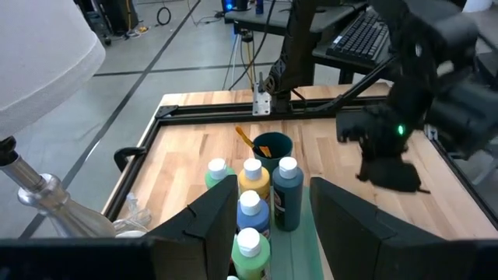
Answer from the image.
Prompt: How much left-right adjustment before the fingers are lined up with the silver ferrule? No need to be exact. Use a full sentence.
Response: The off-center distance of the silver ferrule from the gripper centerline is 247 mm to the left.

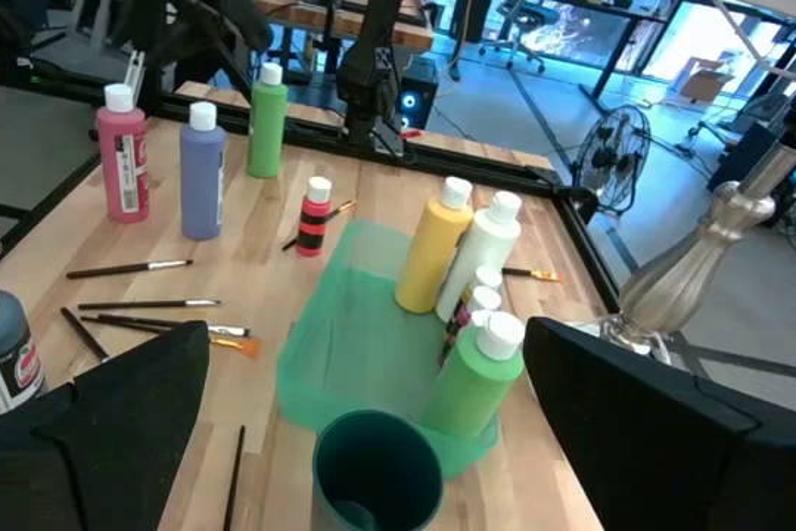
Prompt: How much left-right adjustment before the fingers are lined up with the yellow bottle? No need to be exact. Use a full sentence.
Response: The off-center distance of the yellow bottle from the gripper centerline is 100 mm to the right.

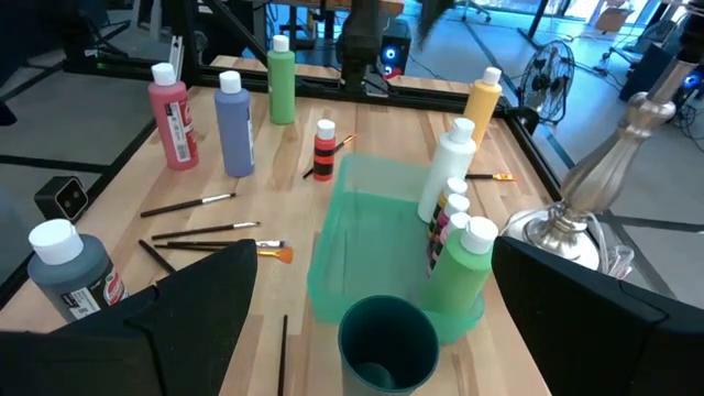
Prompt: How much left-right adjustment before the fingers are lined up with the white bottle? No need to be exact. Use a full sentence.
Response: The off-center distance of the white bottle from the gripper centerline is 123 mm to the right.

